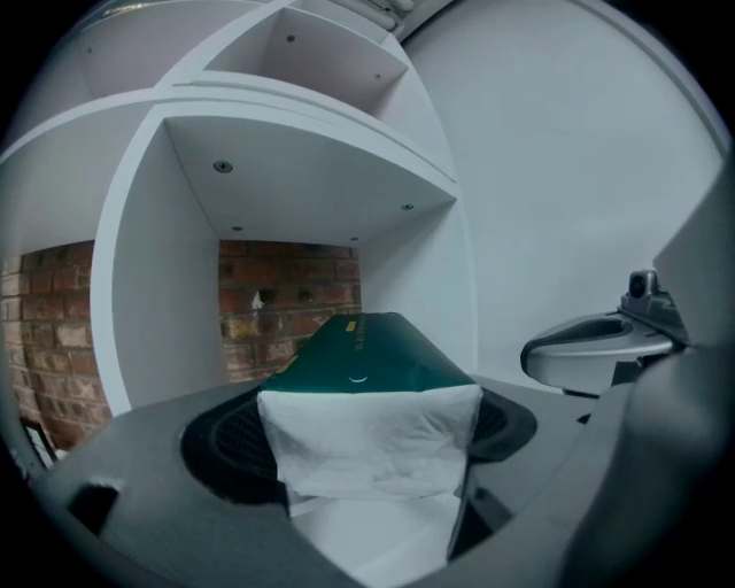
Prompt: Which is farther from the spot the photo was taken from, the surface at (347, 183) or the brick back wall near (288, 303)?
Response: the brick back wall near (288, 303)

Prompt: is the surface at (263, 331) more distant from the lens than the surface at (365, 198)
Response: yep

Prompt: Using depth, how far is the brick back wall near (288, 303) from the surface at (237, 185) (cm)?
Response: 27.4 centimeters

